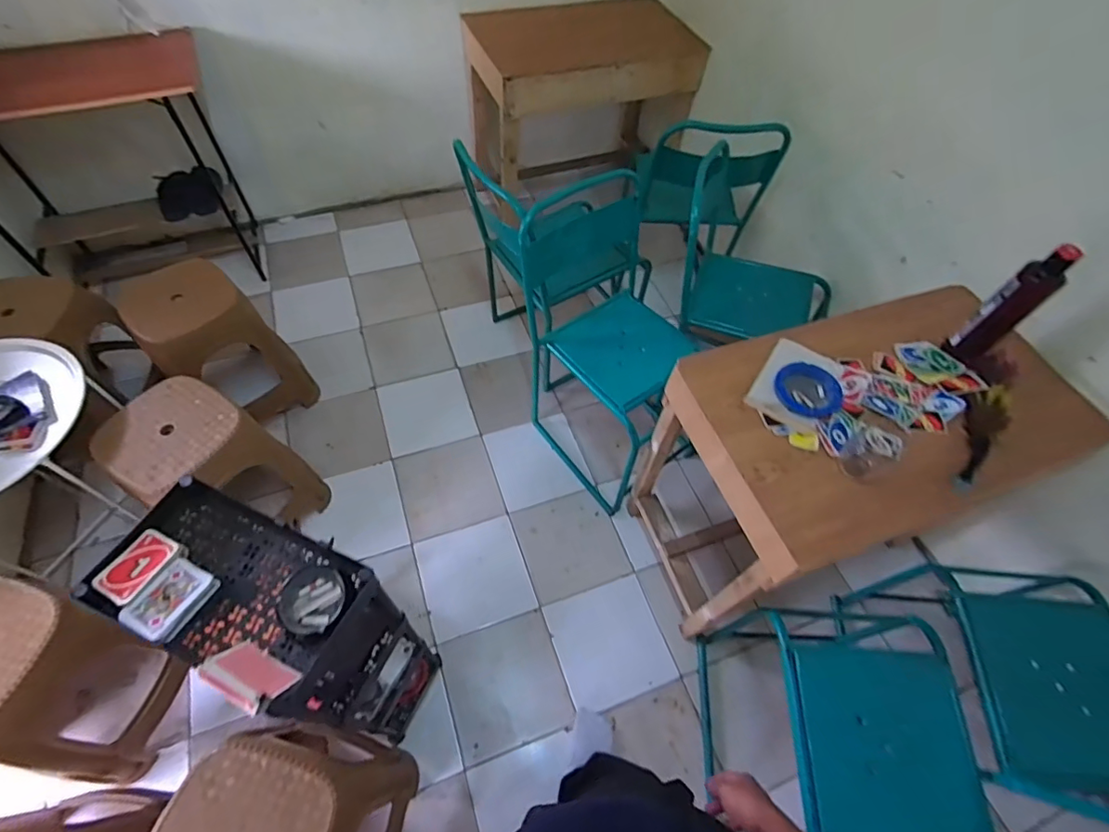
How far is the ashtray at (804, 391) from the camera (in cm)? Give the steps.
Edge pixels: (774, 390), (842, 390)
Actual size ≈ 13.8 cm
Apparent size = 842 - 774 = 68 px
Focal length ≈ 520 px
Depth = focal length × actual size / apparent size = 520 × 13.8 / 68 = 105.5 cm
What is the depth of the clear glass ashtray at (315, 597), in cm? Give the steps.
Edge pixels: (312, 566), (312, 635)
Actual size ≈ 9.3 cm
Apparent size = 635 - 566 = 69 px
Depth = focal length × actual size / apparent size = 520 × 9.3 / 69 = 70.1 cm
